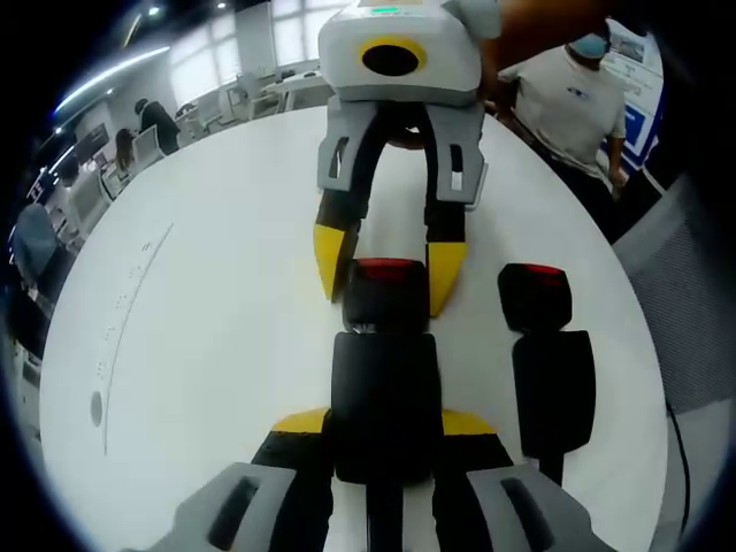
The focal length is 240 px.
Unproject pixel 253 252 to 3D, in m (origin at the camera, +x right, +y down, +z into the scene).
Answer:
(-0.107, -0.039, 0.191)

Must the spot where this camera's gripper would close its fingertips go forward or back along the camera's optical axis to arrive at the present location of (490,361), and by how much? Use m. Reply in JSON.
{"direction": "forward", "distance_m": 0.023}

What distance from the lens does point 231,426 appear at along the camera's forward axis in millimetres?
116

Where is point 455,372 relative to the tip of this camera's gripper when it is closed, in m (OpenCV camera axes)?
(0.044, -0.014, 0.021)

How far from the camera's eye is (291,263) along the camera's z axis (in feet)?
0.599

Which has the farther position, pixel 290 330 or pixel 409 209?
pixel 409 209

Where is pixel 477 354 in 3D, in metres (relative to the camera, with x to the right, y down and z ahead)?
(0.064, 0.036, 0.142)

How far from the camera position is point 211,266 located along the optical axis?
185 millimetres

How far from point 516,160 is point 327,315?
37.7 centimetres

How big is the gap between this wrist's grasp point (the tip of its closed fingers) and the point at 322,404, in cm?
3.6

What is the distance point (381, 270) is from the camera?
0.468 ft

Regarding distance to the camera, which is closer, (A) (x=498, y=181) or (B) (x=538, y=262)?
(B) (x=538, y=262)

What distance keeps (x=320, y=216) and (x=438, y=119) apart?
0.302ft

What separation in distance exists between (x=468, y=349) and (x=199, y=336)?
0.192 metres

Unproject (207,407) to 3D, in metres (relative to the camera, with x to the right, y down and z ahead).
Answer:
(-0.111, 0.073, 0.121)

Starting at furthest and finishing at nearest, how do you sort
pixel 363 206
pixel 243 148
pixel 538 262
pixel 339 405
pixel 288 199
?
pixel 243 148 > pixel 288 199 > pixel 538 262 > pixel 363 206 > pixel 339 405

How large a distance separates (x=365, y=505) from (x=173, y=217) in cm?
38.1

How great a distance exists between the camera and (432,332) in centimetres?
15.0

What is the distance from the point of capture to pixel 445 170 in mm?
117

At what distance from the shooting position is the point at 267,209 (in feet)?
0.735

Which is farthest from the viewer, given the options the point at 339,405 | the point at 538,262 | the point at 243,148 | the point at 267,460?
the point at 243,148

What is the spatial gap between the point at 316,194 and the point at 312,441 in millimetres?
226

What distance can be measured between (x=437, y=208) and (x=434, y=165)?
1.07 inches

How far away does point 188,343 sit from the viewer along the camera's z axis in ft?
0.474

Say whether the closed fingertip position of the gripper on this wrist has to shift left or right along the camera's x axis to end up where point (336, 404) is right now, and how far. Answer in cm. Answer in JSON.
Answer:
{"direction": "left", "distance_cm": 2.1}

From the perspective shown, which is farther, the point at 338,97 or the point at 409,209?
the point at 409,209

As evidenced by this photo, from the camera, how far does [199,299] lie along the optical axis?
166 mm
